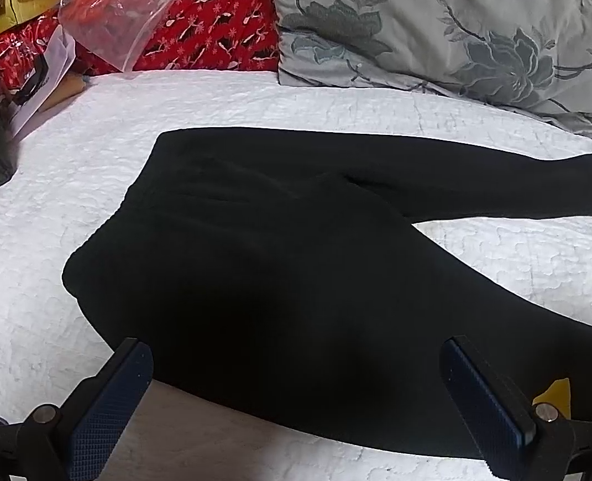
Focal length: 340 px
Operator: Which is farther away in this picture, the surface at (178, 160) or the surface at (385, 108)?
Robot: The surface at (385, 108)
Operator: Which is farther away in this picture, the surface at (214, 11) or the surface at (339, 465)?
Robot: The surface at (214, 11)
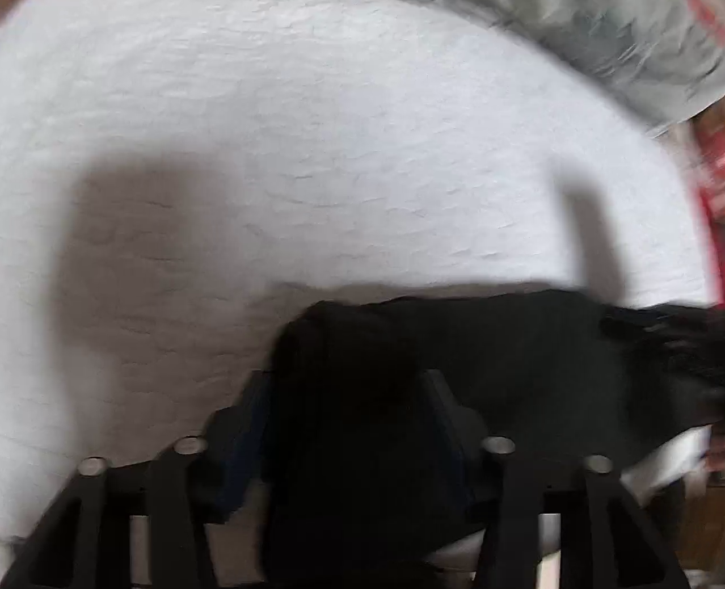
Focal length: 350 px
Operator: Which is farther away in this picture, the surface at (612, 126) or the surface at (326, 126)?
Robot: The surface at (612, 126)
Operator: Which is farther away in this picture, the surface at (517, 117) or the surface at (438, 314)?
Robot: The surface at (517, 117)
